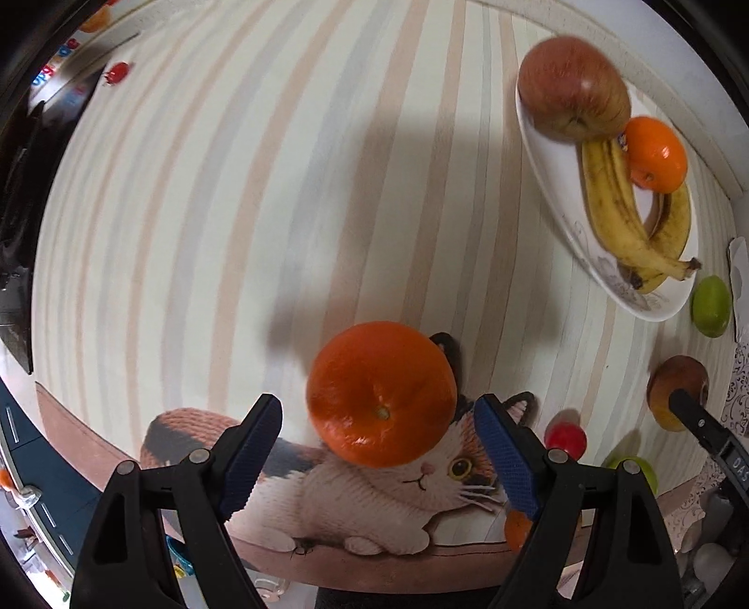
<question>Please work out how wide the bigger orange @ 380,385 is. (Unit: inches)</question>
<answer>~2 in</answer>
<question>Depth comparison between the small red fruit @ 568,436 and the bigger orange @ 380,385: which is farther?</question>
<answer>the small red fruit</answer>
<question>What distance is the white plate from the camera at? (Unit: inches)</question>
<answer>~5 in</answer>
